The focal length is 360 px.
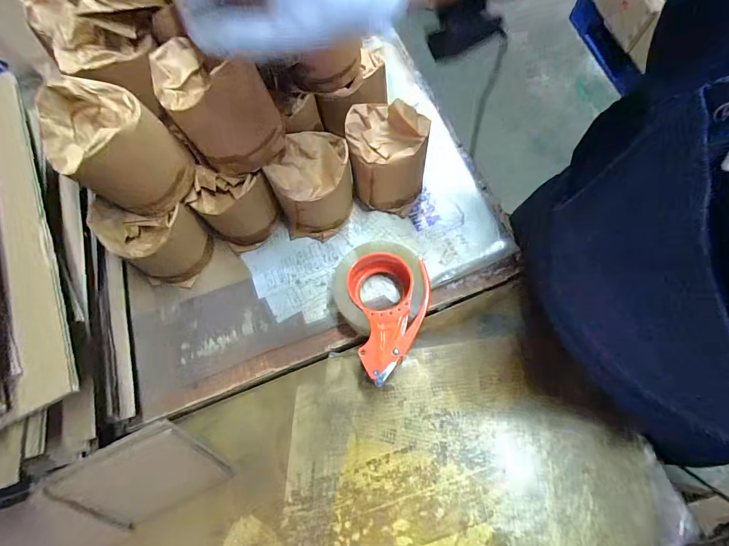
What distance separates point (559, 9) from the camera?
1.484 ft

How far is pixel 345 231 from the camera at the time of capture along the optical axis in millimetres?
526

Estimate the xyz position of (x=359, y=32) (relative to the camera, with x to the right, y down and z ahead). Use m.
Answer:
(-0.004, -0.180, 0.273)

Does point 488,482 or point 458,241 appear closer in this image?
point 488,482

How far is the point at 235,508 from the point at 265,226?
13.64 inches

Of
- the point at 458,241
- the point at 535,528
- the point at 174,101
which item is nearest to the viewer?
the point at 174,101

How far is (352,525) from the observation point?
412mm

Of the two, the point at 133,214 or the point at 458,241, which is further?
the point at 458,241

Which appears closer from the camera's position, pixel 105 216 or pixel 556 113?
pixel 105 216

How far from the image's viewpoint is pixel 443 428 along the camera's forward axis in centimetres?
44.0

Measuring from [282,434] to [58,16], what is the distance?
0.588 metres

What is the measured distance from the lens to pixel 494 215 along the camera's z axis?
523mm

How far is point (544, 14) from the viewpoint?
459 mm

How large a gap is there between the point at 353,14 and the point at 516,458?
0.474 meters

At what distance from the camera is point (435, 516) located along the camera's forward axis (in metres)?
0.411

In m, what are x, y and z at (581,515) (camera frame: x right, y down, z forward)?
(0.243, 0.272, 0.409)

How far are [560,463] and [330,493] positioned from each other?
0.270 meters

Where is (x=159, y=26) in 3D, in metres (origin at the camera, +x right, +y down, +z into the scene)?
(-0.228, -0.275, 0.406)

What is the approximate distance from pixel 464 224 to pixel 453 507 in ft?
1.170

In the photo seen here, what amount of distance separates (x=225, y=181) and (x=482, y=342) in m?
0.380

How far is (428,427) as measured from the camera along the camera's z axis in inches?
17.38

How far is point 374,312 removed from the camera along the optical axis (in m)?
0.430

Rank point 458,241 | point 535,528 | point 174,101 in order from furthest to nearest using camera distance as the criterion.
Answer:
point 458,241
point 535,528
point 174,101
